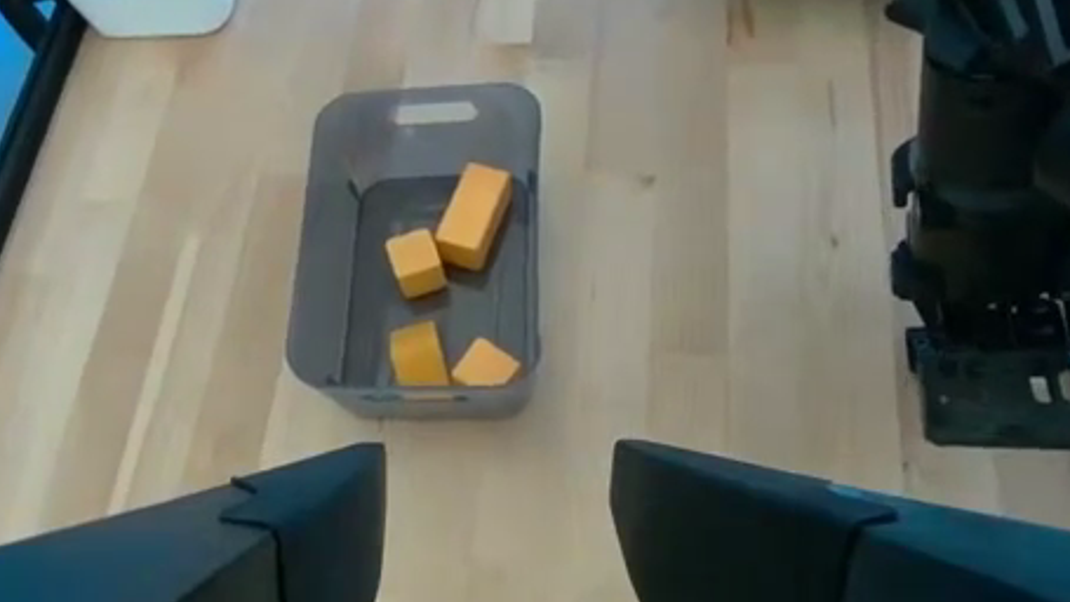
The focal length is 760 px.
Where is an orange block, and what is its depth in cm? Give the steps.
Pixel: (483, 194)
Endpoints: (454, 265), (491, 168)
Span in the image = √((491 - 454)² + (265 - 168)²) = 104 px
Real span ≈ 6.8 cm
Depth = focal length × real span / span in the image = 760 × 6.8 / 104 = 49.7 cm
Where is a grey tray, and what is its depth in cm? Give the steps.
Pixel: (400, 137)
Endpoints: (299, 251), (537, 251)
Span in the image = 537 - 299 = 238 px
Real span ≈ 15.7 cm
Depth = focal length × real span / span in the image = 760 × 15.7 / 238 = 50.1 cm
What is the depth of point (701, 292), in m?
0.487
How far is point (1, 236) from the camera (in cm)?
57.8
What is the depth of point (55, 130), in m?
0.613
